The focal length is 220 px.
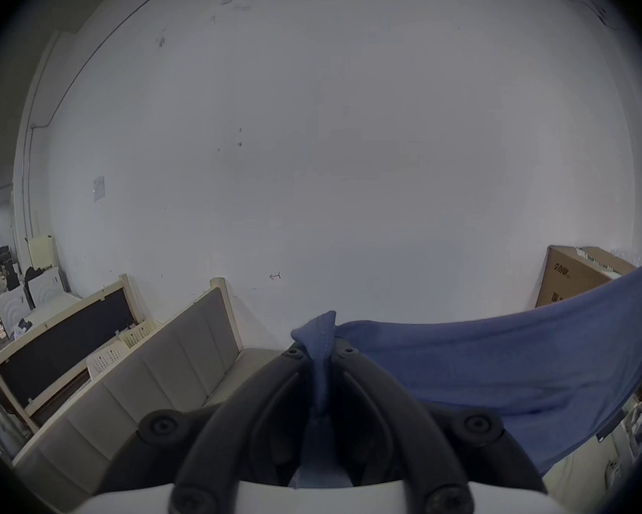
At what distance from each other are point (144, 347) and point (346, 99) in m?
1.035

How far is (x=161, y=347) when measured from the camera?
0.519 metres

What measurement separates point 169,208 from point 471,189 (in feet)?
4.217

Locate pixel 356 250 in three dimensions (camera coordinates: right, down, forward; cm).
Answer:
(13.1, -2.4, 77.6)

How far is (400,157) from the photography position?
65.3 cm

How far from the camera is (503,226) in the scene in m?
0.646

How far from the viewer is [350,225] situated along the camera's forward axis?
75.4cm

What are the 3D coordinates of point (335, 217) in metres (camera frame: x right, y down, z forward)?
(0.052, -0.140, 0.753)

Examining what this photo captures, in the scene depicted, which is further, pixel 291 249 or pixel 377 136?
pixel 291 249

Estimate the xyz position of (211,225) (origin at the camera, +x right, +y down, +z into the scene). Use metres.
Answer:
(-0.467, -0.133, 0.835)

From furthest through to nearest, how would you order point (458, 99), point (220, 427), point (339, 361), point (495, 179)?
point (495, 179)
point (458, 99)
point (339, 361)
point (220, 427)

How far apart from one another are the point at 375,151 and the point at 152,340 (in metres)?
0.951

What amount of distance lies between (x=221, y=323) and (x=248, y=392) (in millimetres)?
910

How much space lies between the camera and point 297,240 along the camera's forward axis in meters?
0.799

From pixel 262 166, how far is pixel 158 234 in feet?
2.231

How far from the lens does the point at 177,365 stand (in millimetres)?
560

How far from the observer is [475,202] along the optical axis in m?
0.646

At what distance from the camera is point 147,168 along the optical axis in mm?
802

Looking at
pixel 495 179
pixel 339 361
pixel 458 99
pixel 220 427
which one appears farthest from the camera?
pixel 495 179

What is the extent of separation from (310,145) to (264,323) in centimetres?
77.3

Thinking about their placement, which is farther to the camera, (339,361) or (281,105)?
(281,105)

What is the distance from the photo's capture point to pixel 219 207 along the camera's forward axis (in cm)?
80.8
